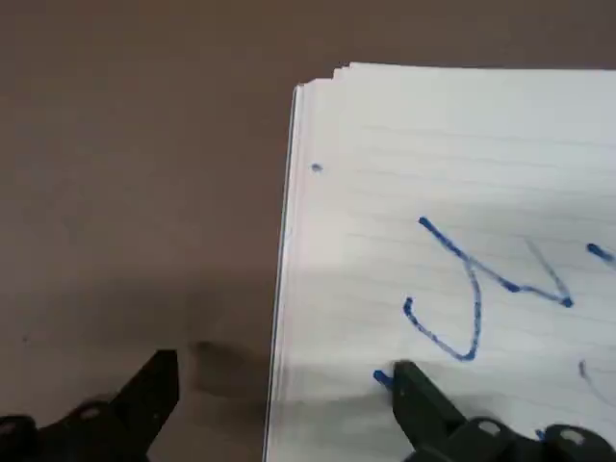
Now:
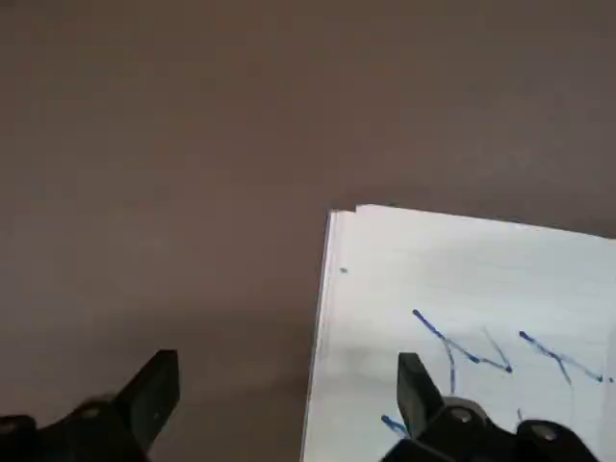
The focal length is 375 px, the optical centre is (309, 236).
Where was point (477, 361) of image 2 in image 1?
[517, 289]
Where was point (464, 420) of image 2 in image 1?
on the gripper
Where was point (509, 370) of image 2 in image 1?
[568, 303]
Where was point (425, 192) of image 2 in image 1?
[436, 43]
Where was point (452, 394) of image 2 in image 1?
[479, 340]
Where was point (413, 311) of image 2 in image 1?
[419, 219]
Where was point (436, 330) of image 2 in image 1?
[454, 246]
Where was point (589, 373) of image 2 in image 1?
out of view
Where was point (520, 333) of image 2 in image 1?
[588, 247]
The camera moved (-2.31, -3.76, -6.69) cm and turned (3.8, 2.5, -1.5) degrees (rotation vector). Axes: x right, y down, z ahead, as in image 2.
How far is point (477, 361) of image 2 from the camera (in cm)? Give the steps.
Match in image 1: (517, 289)
Lens distortion: small
Without the rotation = (517, 289) rotated by (-3.8, -2.5, 1.5) degrees = (497, 318)
Parallax in y = 318 - 361 = -43 px
Pixels from centre = 318 - 236 = 82 px
Depth = (focal length · move down - pixels from centre · move ahead) / parallax = (375 · (-3.76) - 82 · (-6.69)) / (-43) = (-1410 - (-548.58)) / (-43) = -861.42 / (-43) = 20.0 cm
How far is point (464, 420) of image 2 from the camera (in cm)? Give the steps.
Match in image 1: it moves with the camera, so can't triangulate
Estimated depth ≈ 9.3 cm
